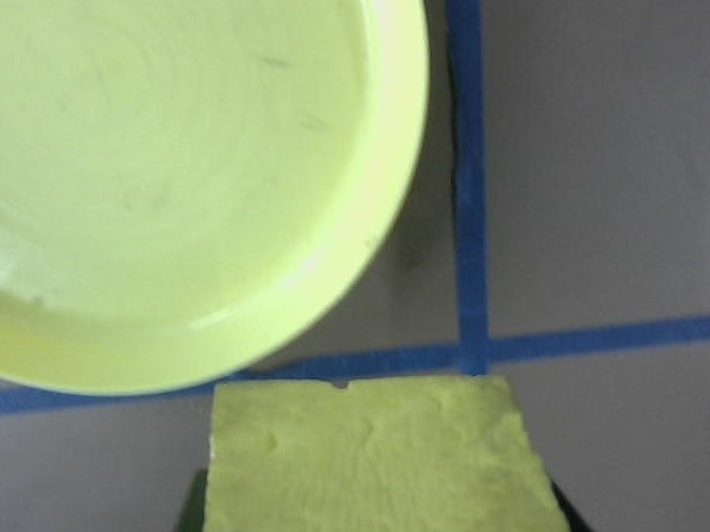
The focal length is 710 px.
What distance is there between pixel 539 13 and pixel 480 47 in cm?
1.9

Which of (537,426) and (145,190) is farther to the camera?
(537,426)

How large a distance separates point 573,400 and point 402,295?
77mm

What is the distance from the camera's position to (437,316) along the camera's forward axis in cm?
24.6

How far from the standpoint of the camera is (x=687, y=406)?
26.9 cm

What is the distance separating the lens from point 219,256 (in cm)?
22.3

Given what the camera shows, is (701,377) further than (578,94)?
Yes

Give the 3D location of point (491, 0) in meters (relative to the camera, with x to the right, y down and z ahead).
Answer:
(0.040, -0.078, 0.208)

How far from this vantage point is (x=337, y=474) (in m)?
0.135

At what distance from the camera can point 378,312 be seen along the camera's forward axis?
0.797 ft

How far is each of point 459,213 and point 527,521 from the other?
0.122 metres

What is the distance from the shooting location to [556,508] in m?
0.130

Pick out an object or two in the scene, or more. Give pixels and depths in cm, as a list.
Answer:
- yellow block (380, 492): 13.1 cm
- yellow plate (111, 99): 20.4 cm

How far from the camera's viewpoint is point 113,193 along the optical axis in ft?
0.703

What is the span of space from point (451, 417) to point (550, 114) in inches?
4.53

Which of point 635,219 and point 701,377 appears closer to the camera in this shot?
point 635,219

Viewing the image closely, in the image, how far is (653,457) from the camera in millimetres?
276

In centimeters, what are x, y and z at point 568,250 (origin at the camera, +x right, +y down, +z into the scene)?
(7.1, -0.5, 24.1)
